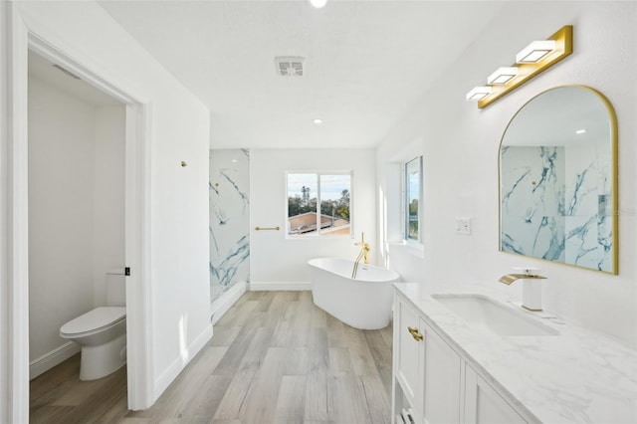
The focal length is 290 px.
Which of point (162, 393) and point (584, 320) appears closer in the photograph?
point (584, 320)

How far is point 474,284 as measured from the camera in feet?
5.59

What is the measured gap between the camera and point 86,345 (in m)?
2.22

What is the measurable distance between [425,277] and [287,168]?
2984mm

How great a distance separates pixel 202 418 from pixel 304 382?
0.73 meters

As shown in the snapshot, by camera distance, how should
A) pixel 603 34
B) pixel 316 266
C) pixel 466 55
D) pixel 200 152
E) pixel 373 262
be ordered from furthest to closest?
pixel 373 262 → pixel 316 266 → pixel 200 152 → pixel 466 55 → pixel 603 34

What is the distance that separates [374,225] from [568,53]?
12.5ft

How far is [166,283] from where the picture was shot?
2.14 metres

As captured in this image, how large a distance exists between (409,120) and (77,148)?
3255 millimetres

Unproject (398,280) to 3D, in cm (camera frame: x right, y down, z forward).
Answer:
(91, 78, 326)

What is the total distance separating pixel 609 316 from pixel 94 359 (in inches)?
123

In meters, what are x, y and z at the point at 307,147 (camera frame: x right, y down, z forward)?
(-0.19, -1.06, 4.73)

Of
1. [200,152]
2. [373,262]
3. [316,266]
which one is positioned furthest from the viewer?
[373,262]

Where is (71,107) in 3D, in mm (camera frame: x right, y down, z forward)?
(-2290, -963, 2650)

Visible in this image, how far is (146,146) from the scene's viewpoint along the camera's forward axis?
1881 millimetres

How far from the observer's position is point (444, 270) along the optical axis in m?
2.18

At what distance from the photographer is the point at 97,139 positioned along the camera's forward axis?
2893mm

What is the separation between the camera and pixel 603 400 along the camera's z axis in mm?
614

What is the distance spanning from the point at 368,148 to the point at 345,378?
3.53 m

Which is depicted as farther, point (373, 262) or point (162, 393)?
point (373, 262)

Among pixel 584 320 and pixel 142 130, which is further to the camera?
pixel 142 130

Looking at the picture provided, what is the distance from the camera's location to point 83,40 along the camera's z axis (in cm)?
141

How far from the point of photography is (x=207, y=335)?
113 inches
